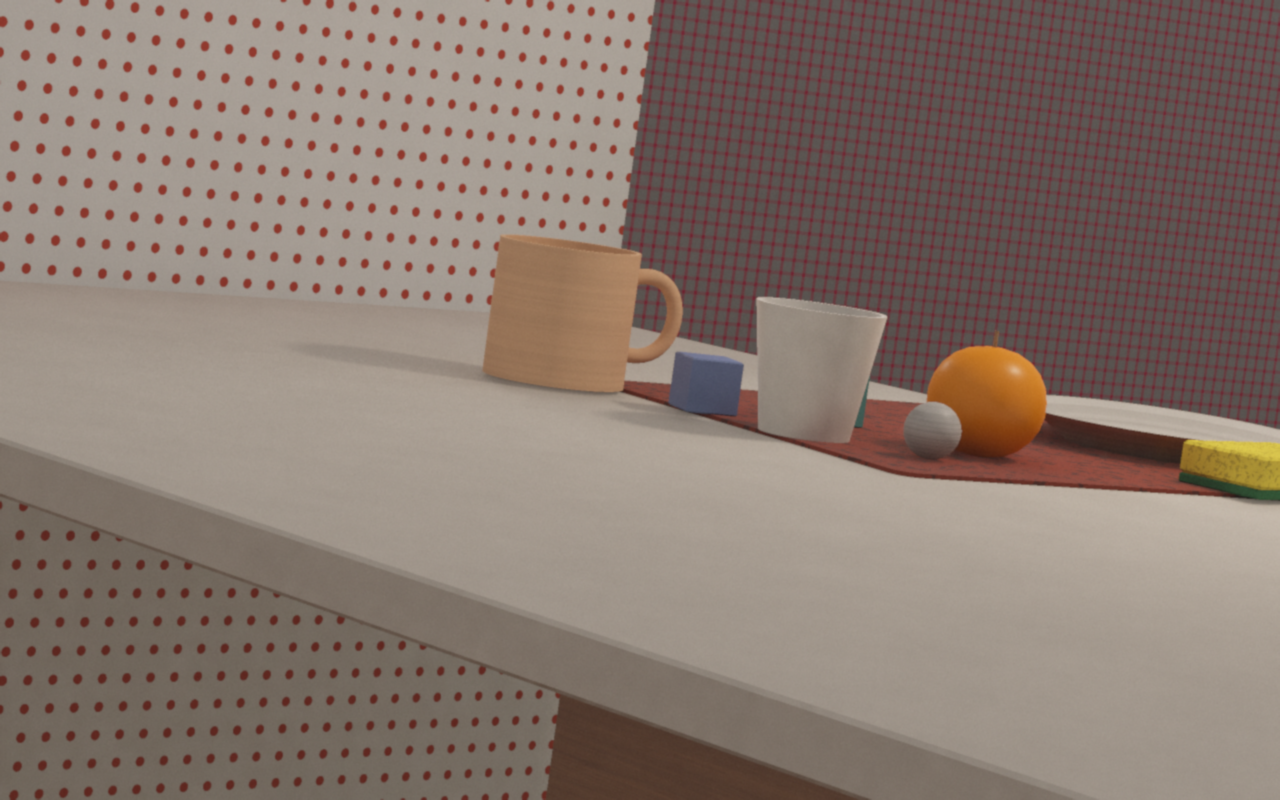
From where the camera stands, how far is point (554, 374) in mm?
2238

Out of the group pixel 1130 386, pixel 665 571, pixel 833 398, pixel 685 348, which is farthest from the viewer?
pixel 1130 386

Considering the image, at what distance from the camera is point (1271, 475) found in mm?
2151

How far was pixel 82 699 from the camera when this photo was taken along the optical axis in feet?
8.454

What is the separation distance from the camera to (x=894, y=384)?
6606mm

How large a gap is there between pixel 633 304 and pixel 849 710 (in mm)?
1010

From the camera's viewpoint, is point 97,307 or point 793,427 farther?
point 97,307

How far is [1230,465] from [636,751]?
3.202 meters

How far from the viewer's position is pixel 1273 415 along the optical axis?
710.2cm

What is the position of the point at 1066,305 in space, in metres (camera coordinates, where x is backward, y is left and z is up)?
(-6.786, -0.809, 0.179)

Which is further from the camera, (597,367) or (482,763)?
(482,763)

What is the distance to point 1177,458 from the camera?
2.294m

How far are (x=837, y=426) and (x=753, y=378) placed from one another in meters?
0.383

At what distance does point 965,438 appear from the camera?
2151 millimetres

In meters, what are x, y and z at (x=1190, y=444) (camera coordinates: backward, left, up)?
(-2.183, -0.336, -0.027)

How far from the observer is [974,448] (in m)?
2.155

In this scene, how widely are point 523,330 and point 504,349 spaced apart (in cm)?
1.9

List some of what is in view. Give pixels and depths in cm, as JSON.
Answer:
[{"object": "block", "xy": [706, 384], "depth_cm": 220.2}, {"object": "sponge", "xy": [1233, 467], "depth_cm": 216.1}]
